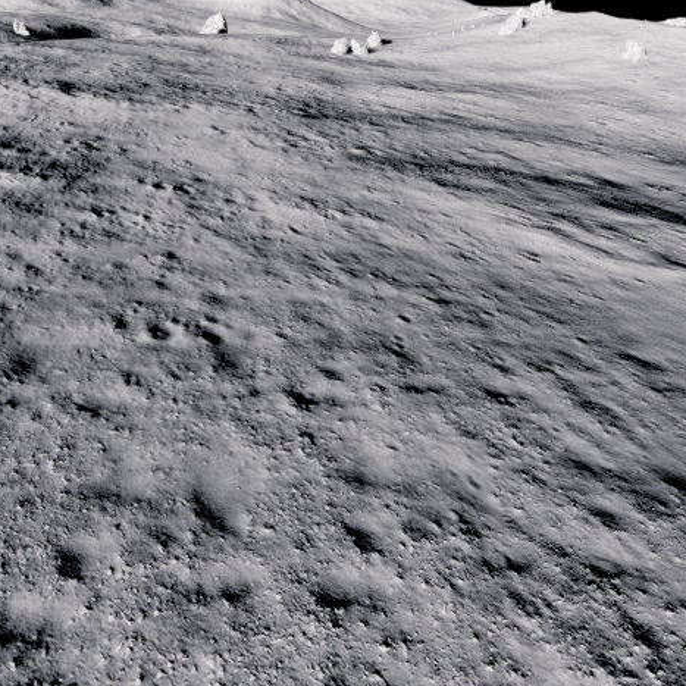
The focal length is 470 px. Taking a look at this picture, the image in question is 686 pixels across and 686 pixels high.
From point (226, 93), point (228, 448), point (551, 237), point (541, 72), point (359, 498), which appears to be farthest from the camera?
point (541, 72)

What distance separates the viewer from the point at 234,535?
684 cm

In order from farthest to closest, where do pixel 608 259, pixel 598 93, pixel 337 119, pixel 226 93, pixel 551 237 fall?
pixel 598 93 > pixel 226 93 > pixel 337 119 > pixel 551 237 > pixel 608 259

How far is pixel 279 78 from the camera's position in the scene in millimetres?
54892

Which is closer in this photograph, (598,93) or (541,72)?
(598,93)

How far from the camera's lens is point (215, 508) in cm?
720

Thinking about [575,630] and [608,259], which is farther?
[608,259]

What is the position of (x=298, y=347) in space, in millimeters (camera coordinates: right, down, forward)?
(-1038, 132, 11089)

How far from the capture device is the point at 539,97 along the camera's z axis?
54.2 meters

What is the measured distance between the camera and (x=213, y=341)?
36.1 ft

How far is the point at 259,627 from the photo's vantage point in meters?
5.77

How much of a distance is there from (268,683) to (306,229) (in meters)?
14.6

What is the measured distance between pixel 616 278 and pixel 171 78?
4787cm

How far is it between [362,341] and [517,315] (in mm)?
4865

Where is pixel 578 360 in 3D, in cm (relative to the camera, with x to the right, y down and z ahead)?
(581, 46, 1159)

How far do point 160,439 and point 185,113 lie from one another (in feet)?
105

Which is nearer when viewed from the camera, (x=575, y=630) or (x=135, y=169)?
(x=575, y=630)

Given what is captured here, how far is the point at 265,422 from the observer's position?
29.2 ft

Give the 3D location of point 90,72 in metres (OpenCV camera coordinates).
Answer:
(-24.12, -25.63, 46.71)

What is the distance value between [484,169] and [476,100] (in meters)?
28.5

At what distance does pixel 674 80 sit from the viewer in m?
61.1

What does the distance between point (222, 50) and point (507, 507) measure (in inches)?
3291

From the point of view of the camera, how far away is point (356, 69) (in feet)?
221
